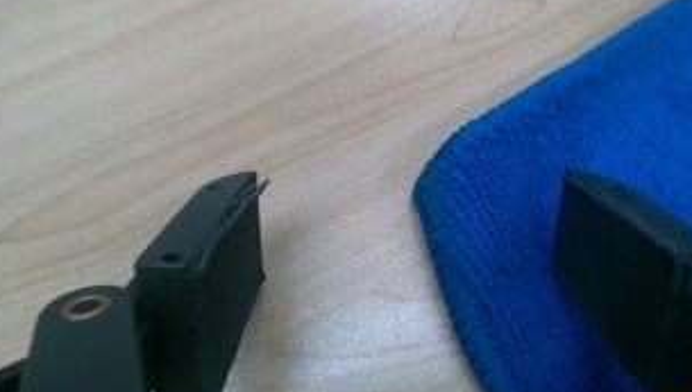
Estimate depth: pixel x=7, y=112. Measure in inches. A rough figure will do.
About 5 in.
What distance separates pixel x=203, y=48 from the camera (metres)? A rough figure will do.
Maybe 0.14 m.
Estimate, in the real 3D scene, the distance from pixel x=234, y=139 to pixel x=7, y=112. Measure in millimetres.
Roughly 64 mm in a straight line.
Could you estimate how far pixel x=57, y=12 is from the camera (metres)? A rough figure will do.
The depth is 0.15 m.
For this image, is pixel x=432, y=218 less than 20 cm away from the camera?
yes
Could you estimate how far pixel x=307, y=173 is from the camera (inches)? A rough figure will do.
Roughly 5 in.
